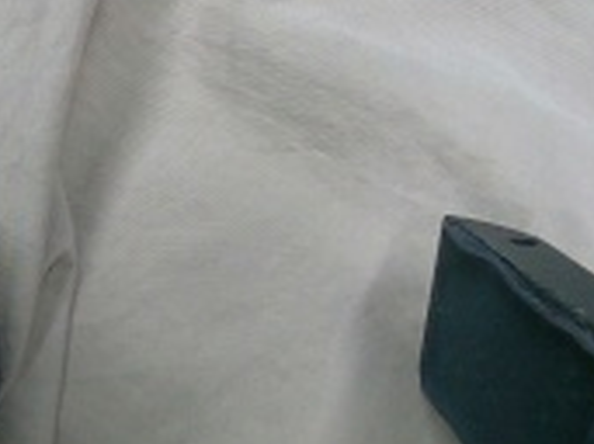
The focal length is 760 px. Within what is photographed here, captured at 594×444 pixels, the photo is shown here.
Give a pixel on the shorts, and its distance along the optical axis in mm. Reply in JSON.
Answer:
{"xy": [255, 88], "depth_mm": 123}

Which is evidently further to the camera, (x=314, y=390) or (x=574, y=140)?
(x=574, y=140)

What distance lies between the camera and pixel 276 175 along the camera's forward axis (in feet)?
0.38

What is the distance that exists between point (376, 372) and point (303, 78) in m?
0.05

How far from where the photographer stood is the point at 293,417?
103mm

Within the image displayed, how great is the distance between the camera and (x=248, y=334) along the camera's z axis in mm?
107

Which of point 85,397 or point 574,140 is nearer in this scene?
point 85,397

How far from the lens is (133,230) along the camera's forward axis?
0.11 m

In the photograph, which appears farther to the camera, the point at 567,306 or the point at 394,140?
the point at 394,140

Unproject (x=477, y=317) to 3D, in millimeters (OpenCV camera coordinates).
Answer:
(21, 12, 96)

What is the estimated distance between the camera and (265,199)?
115 millimetres

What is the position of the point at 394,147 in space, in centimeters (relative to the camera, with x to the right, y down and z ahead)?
(1.4, -1.1, 12.0)

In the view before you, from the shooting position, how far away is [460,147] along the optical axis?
0.395ft

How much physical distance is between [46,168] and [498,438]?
0.222 ft

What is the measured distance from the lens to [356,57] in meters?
0.13

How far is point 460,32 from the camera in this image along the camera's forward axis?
0.14 metres

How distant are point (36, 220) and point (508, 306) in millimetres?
60

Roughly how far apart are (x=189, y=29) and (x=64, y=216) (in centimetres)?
4.0
